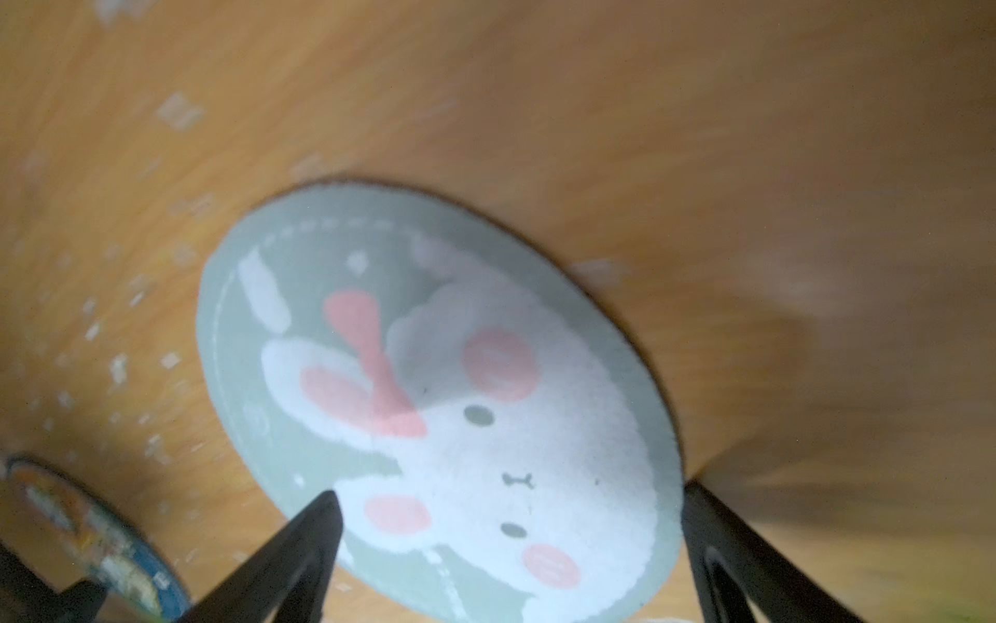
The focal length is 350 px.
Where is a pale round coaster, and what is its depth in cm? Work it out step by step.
Pixel: (420, 375)
Endpoints: (236, 224), (651, 597)
Apparent size = sqrt((651 - 236)^2 + (597 - 224)^2) = 558 px
Physical size: about 16.4 cm
Depth = focal length * physical size / apparent size = 350 * 16.4 / 558 = 10.3 cm
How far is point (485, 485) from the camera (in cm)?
11.0
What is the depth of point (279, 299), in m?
0.106
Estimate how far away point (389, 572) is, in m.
0.151
